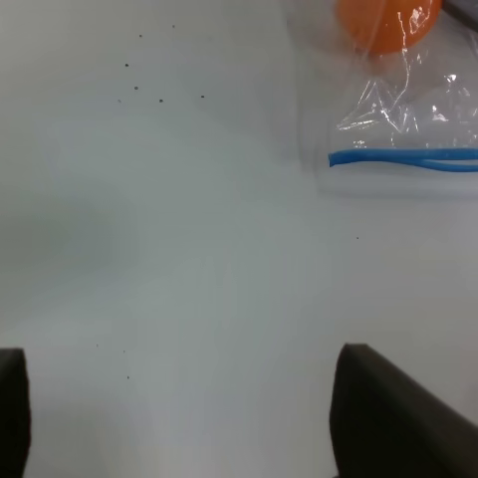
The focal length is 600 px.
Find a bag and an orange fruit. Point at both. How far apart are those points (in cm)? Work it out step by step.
Bag: pixel (398, 110), depth ≈ 35.3 cm
Orange fruit: pixel (386, 21), depth ≈ 34.1 cm
Offset across the image ≈ 4.8 cm
Depth offset = 35.3 - 34.1 = 1.2 cm
Total distance = √(offset across the image² + depth offset²) = √(4.8² + 1.2²) = 4.9 cm
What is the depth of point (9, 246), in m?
0.332
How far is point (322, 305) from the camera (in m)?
0.334
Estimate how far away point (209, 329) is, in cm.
32.9
